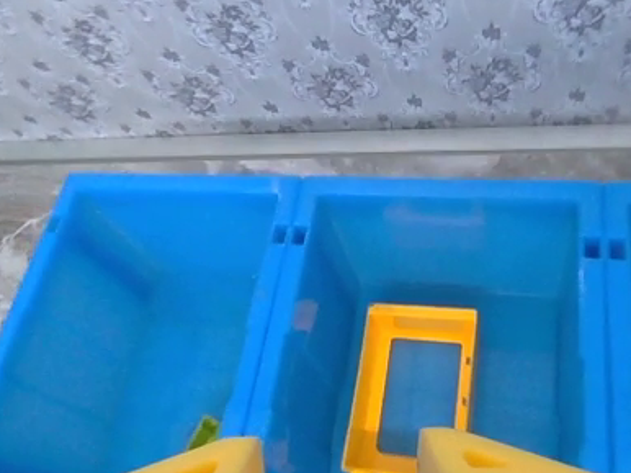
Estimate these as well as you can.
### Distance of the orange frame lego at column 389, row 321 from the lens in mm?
383 millimetres

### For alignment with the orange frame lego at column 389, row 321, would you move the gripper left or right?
right

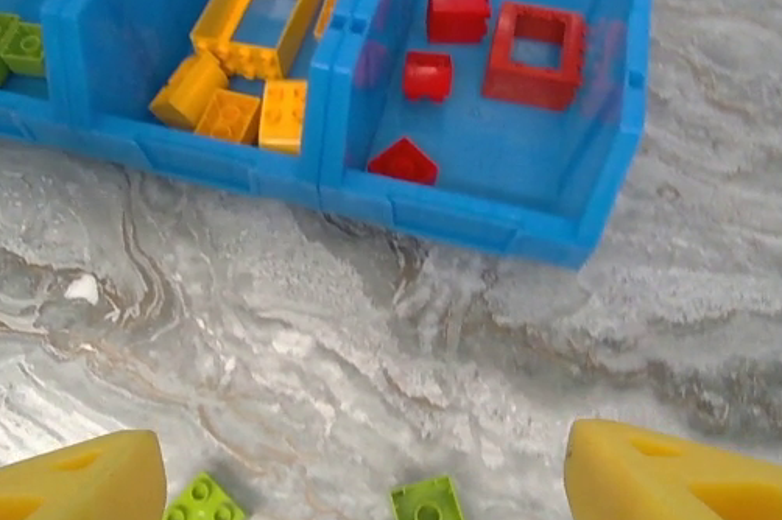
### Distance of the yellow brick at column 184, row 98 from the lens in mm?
393 millimetres

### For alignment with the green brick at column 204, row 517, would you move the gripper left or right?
left

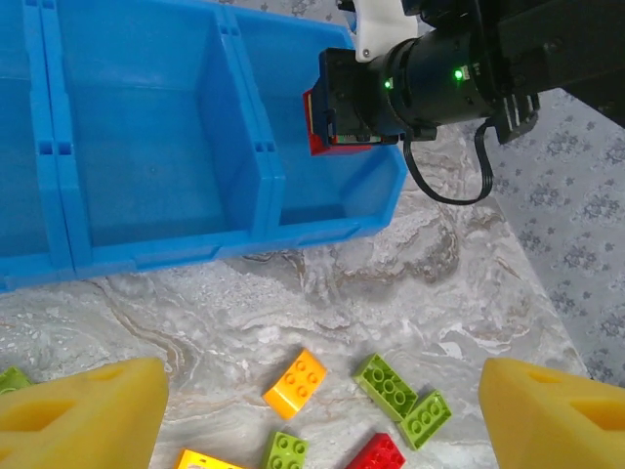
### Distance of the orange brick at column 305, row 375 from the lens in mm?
359 millimetres

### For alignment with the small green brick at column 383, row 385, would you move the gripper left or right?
right

